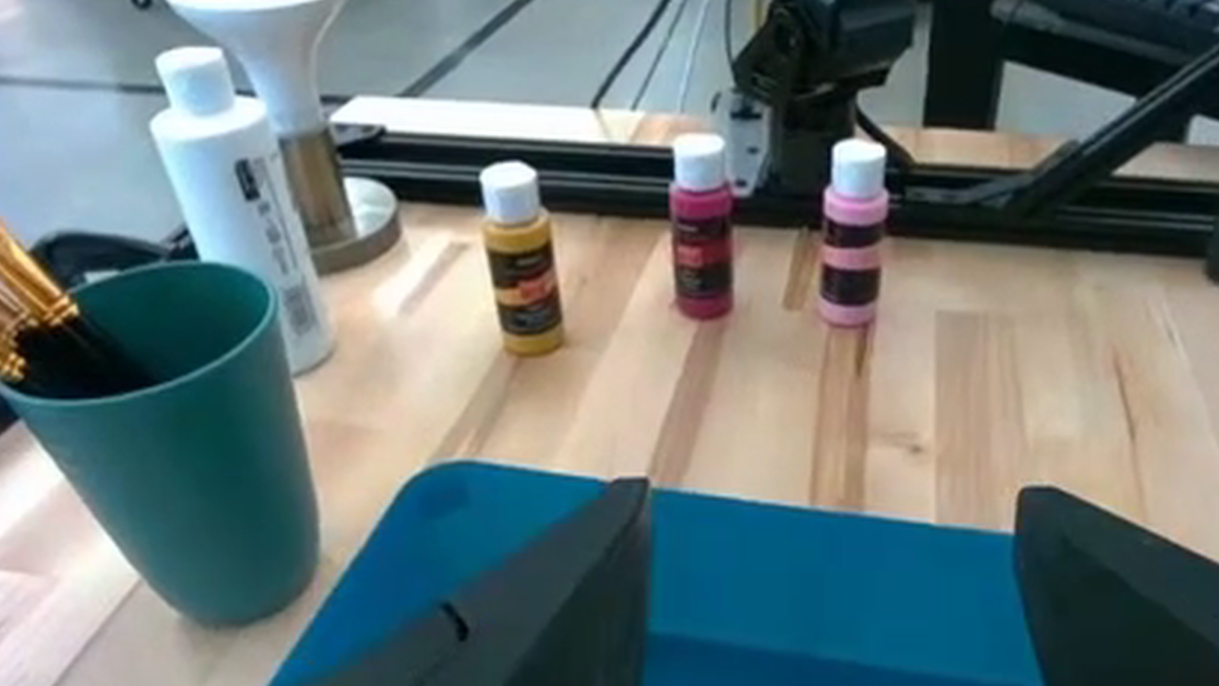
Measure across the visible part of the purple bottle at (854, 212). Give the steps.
True span ≈ 10.2 cm
Edge pixels: (850, 327), (857, 140)
Span in the image = √((857 − 850)² + (327 − 140)²) = 187 px
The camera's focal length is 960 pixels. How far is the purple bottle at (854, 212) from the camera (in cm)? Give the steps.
Distance from the camera = focal length × true span / span in the image = 960 × 10.2 / 187 = 52.4 cm
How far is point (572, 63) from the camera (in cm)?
323.0
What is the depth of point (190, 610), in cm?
35.5
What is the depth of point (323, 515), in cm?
41.6
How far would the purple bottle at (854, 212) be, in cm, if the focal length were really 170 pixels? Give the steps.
Distance from the camera = focal length × true span / span in the image = 170 × 10.2 / 187 = 9.3 cm
